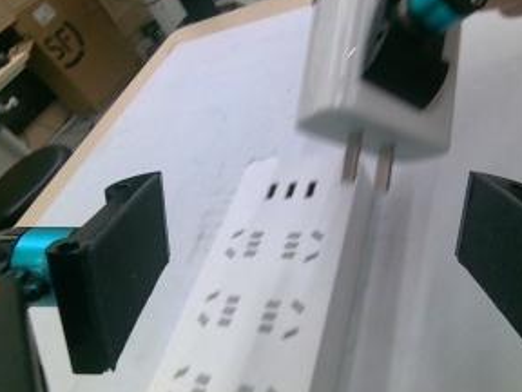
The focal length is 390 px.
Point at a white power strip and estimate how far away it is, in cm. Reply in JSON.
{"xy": [254, 354], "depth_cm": 18.7}
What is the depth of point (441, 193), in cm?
23.8
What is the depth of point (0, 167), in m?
1.830
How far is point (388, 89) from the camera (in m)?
0.176
